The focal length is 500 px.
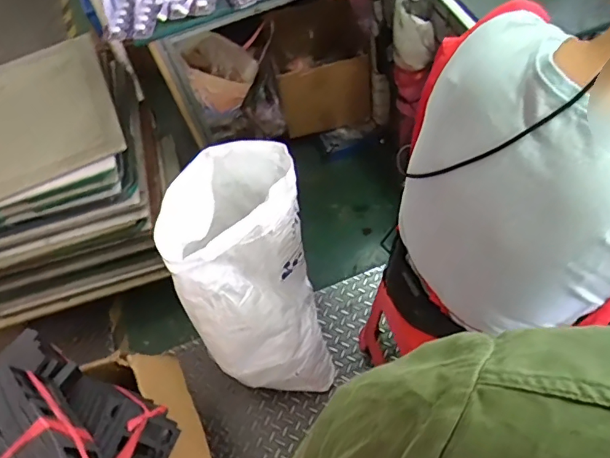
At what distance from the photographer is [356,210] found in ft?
5.85

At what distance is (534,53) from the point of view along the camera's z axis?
22.71 inches

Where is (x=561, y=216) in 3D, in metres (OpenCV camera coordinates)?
(0.261, -0.013, 0.503)

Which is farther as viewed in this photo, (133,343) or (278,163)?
(133,343)

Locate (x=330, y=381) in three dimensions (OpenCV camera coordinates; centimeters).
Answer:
(7.6, 45.2, 147.2)

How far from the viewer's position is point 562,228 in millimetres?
508

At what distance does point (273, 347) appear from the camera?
124.3 cm

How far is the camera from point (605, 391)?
16.7 centimetres

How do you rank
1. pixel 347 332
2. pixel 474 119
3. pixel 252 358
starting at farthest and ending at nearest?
pixel 347 332, pixel 252 358, pixel 474 119

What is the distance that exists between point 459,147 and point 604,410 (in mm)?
532

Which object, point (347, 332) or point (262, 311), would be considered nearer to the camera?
point (262, 311)

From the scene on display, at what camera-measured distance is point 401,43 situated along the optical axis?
1.23 m

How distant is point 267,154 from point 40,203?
712 millimetres

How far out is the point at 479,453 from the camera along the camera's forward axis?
0.17m

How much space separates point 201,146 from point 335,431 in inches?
56.63

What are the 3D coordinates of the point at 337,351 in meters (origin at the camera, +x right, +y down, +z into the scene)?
(0.098, 0.373, 1.505)

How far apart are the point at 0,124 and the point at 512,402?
1.60 m

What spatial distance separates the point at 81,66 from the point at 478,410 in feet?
5.44

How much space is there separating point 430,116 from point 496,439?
53.8cm

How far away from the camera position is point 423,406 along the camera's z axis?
0.20 metres

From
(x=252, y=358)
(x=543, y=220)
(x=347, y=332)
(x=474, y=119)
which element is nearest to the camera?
(x=543, y=220)

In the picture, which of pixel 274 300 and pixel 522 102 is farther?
pixel 274 300

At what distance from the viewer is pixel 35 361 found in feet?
3.56
